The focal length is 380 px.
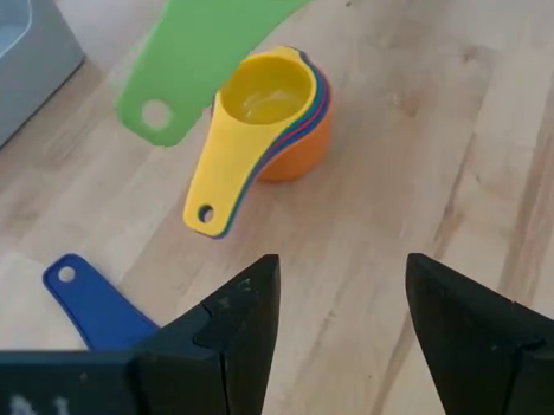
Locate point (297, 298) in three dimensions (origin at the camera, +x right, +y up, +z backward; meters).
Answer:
(0.014, -0.060, -0.251)

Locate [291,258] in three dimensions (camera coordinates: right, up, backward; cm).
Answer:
(1.1, -3.5, -26.5)

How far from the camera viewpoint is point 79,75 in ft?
1.257

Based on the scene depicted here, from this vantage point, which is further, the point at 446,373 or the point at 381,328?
the point at 381,328

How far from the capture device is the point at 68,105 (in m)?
0.366

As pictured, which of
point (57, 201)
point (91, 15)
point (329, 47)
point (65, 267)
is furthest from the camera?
point (91, 15)

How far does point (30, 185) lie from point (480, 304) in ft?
1.159

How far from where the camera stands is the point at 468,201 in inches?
10.38

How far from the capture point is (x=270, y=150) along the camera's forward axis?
9.29 inches

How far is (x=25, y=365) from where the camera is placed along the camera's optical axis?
3.8 cm

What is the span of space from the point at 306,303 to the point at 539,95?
0.839ft

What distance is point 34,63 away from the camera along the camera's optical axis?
1.128 ft

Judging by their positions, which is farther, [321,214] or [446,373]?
[321,214]

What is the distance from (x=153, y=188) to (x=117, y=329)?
10.8cm

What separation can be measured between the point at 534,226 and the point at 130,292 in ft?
0.922

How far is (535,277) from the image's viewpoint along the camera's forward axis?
23.3 cm

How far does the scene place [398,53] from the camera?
13.37 inches

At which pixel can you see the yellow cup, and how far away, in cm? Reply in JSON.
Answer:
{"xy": [269, 91], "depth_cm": 27.6}
